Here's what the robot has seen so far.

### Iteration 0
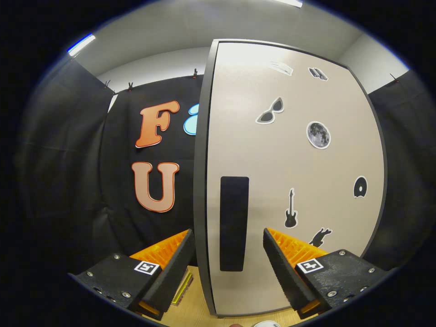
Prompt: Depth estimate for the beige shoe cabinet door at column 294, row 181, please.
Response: 7.9 inches.

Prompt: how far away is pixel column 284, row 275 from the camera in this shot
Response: 2.5 inches.


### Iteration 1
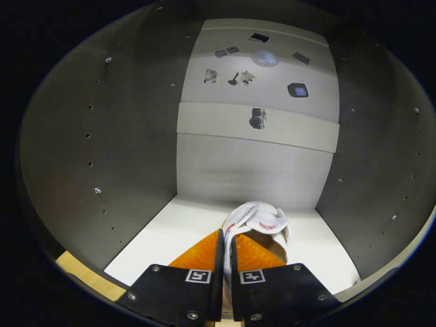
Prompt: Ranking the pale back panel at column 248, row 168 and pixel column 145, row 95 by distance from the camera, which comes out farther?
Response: The pale back panel at column 248, row 168.

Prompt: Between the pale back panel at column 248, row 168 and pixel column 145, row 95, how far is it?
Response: 9.5 inches.

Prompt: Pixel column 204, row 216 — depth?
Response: 10.3 inches.

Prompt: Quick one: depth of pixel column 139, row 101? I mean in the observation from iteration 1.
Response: 6.5 inches.

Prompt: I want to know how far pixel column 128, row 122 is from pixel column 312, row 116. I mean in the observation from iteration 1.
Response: 12.6 inches.

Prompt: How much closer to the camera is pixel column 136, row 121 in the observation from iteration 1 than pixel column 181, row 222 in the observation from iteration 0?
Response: 24.1 inches.

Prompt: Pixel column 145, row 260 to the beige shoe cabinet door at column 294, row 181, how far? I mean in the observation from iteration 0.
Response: 8.5 inches.

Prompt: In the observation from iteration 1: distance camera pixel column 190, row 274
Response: 2.4 inches.

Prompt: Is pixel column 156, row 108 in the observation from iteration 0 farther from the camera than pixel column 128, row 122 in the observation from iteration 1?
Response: Yes.

